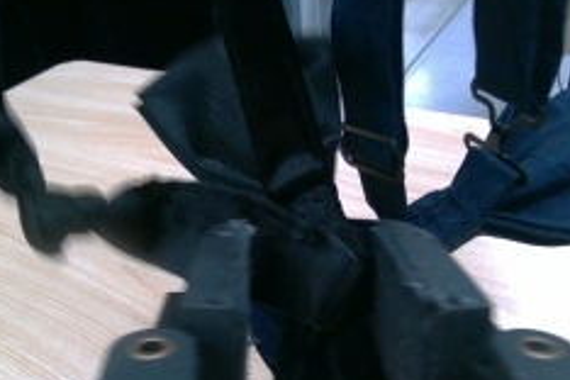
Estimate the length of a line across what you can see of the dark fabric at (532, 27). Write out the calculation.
Physical size: about 1.8 cm
Edge pixels: (475, 22), (565, 30)
Apparent size = sqrt((565 - 475)^2 + (30 - 22)^2) = 90 px
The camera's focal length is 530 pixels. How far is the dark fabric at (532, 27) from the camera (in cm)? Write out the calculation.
Depth = focal length * physical size / apparent size = 530 * 1.8 / 90 = 10.6 cm
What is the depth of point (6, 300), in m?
0.28
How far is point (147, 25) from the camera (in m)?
1.31
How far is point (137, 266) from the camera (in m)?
0.30
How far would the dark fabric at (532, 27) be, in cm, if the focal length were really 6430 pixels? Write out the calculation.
Depth = focal length * physical size / apparent size = 6430 * 1.8 / 90 = 128.6 cm
